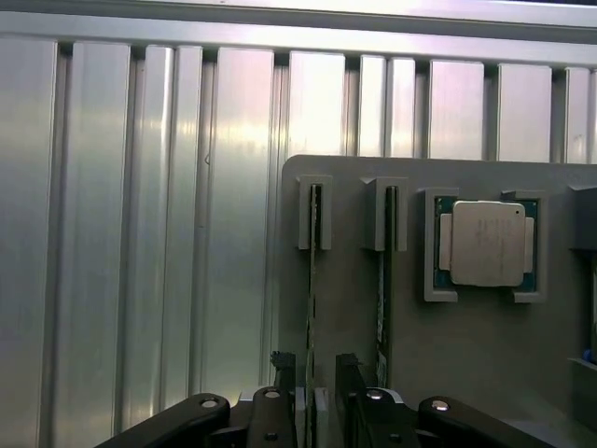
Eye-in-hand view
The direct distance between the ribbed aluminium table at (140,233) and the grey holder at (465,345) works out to 18.7 centimetres.
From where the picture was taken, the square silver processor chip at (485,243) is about 18.4 centimetres away.
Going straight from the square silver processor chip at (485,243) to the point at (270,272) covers 11.2 centimetres.
